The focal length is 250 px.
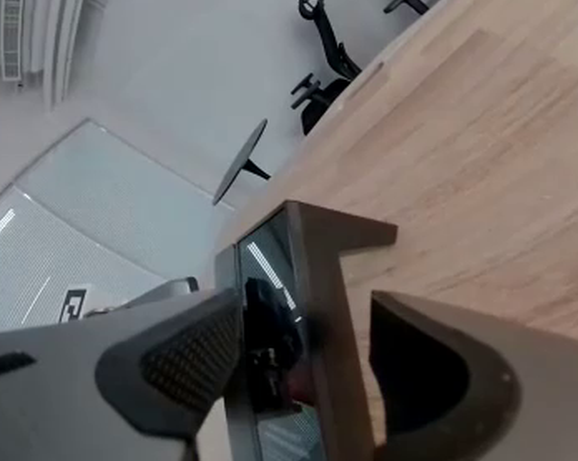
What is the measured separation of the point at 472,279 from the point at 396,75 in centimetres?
31.9

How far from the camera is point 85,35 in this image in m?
1.671

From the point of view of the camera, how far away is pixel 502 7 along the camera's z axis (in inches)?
5.89

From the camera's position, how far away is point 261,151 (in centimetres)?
248.1

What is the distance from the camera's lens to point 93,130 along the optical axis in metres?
2.172

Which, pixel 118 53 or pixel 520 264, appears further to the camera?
pixel 118 53

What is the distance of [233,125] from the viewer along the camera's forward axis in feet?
7.496

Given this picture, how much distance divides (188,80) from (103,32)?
1.074 m

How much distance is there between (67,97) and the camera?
6.588 feet

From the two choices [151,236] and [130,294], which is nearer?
[130,294]

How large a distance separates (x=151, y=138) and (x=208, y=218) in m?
1.136

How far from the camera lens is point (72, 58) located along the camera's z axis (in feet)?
6.098

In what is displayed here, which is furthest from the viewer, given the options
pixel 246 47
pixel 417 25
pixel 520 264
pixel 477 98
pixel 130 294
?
pixel 130 294

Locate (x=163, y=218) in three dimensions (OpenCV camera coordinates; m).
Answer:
(-1.238, -0.086, 2.377)

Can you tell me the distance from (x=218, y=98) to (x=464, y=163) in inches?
94.15

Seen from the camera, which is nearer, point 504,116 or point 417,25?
point 504,116

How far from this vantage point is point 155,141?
255.3 cm

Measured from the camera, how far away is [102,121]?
7.314 ft

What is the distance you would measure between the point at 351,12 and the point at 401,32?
0.425m

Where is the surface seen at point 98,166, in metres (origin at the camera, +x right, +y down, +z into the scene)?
(-1.898, -0.541, 2.117)

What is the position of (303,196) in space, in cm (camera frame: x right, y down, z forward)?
(2.3, -5.4, 40.5)

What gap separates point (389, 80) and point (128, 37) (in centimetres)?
265.7

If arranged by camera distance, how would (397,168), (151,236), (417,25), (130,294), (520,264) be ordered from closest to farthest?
1. (520,264)
2. (397,168)
3. (417,25)
4. (130,294)
5. (151,236)
